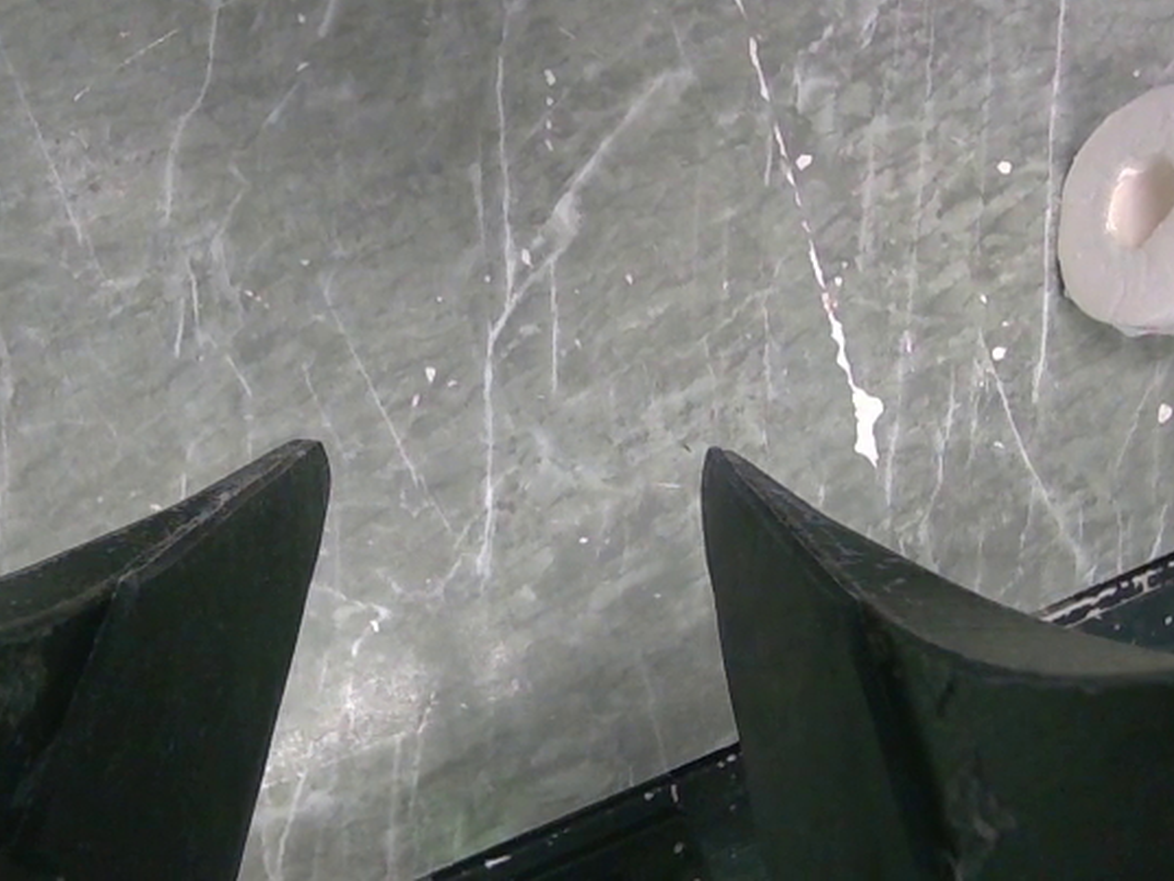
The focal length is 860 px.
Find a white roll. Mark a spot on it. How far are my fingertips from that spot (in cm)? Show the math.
Where the fingertips would meet: pixel (553, 470), depth ≈ 14.9 cm
White roll: pixel (1153, 219), depth ≈ 39.5 cm
Forward = object depth − fingertip depth = 39.5 − 14.9 = 24.6 cm
Right of the fingertips ≈ 28.2 cm
Down from the fingertips ≈ -8.5 cm
Distance = √(forward² + right² + down²) = √(24.6² + 28.2² + (-8.5)²) = 38.4 cm
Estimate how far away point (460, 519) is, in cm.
37.9
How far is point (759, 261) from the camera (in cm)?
40.8
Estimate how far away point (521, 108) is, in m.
0.39
